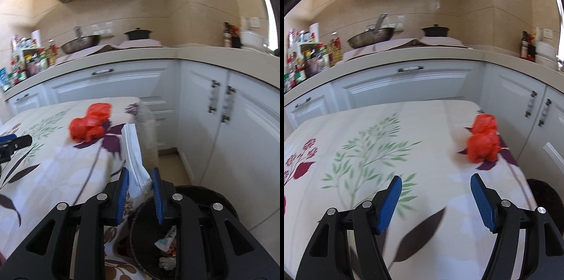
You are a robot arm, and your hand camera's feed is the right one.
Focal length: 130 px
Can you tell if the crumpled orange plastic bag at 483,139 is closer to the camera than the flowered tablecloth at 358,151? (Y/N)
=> Y
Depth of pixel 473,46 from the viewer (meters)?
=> 0.769 meters
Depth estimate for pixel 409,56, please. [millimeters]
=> 504 millimeters
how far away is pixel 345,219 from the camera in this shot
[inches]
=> 2.5 inches
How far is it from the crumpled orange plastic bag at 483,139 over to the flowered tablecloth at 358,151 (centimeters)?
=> 23.1 centimeters
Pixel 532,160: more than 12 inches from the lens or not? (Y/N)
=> Y
